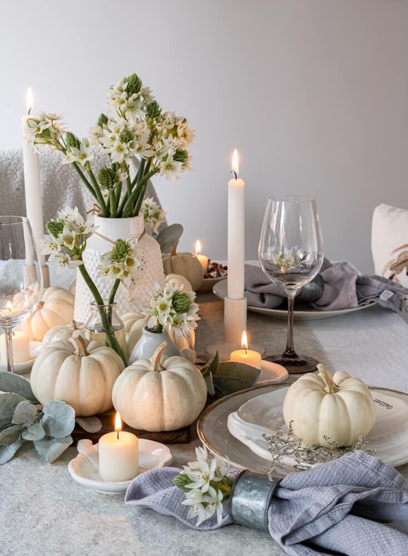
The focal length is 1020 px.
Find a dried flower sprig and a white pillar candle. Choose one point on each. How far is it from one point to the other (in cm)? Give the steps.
Dried flower sprig: at (304, 451), depth ≈ 100.9 cm
White pillar candle: at (33, 185), depth ≈ 144.6 cm
Offset in the image plane ≈ 45.6 cm
Depth offset = 144.6 − 100.9 = 43.7 cm
Distance = √(offset in the image plane² + depth offset²) = √(45.6² + 43.7²) = 63.2 cm
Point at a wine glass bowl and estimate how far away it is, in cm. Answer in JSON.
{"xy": [292, 258], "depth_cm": 126.8}
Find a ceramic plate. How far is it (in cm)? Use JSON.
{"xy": [298, 311], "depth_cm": 147.5}
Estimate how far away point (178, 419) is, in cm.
108.0
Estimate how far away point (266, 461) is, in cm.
102.6
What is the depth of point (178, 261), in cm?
156.6
